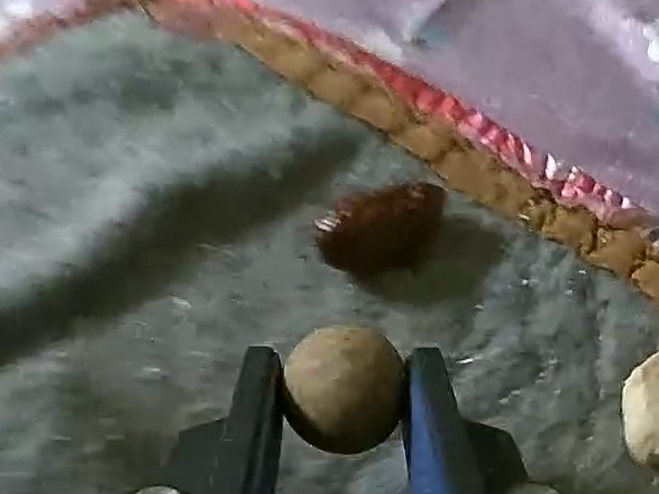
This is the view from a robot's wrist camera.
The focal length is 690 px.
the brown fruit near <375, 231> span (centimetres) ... 3.1
